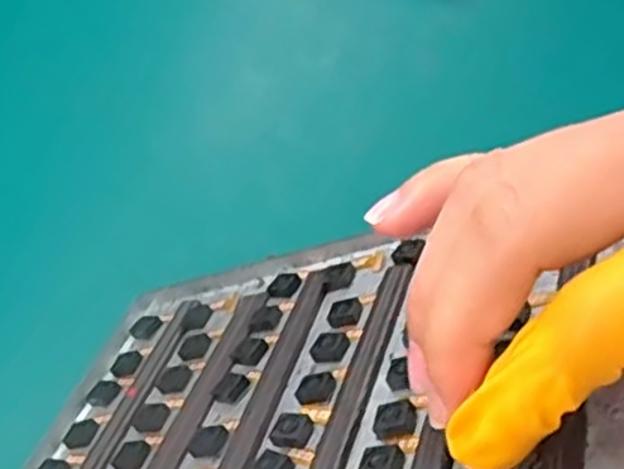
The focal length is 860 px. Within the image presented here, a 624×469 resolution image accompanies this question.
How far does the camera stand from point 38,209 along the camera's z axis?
35.6cm

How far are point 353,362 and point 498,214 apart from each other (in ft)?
0.28

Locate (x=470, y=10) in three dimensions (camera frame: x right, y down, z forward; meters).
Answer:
(0.073, -0.101, 0.408)

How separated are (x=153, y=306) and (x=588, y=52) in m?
0.22

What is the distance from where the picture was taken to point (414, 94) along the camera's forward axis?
37.8 centimetres

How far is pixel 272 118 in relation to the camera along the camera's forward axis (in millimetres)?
375

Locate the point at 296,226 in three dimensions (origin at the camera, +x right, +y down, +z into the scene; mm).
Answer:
(-6, -2, 338)

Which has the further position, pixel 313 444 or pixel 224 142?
pixel 224 142

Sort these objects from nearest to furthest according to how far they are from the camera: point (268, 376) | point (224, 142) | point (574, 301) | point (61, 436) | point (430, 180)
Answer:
point (574, 301) < point (430, 180) < point (268, 376) < point (61, 436) < point (224, 142)

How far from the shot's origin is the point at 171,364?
269 mm

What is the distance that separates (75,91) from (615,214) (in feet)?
0.92

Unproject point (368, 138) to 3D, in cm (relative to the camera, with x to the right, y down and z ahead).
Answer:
(2.4, -3.9, 36.4)

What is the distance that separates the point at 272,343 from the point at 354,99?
0.15 metres

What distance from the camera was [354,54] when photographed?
0.39 m

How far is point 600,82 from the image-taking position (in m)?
0.39

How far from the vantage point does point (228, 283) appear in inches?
11.87

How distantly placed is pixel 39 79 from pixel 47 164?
0.138ft

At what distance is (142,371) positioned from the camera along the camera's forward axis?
27.8 centimetres

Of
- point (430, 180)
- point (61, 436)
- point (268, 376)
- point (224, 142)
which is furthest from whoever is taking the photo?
point (224, 142)

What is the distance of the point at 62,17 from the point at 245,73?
0.289 ft

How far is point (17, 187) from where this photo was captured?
1.181 feet

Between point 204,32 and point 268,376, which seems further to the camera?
point 204,32

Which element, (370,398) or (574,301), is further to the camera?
(370,398)
